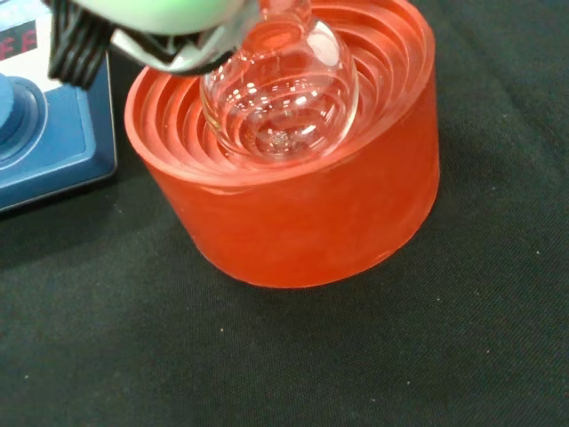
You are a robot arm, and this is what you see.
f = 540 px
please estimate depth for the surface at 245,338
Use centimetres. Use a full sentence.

The range from the camera to the surface at 245,338 is 16.4 centimetres.

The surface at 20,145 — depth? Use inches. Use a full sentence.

In this image, the depth of the surface at 20,145 is roughly 8.1 inches.

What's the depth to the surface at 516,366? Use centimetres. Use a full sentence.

Measured from the camera, the surface at 516,366 is 14.0 centimetres away.

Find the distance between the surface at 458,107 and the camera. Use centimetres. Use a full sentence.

The surface at 458,107 has a depth from the camera of 20.5 centimetres.

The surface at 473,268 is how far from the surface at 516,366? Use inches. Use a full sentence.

The actual distance between the surface at 516,366 and the surface at 473,268 is close to 1.2 inches.

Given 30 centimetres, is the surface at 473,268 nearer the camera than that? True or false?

true

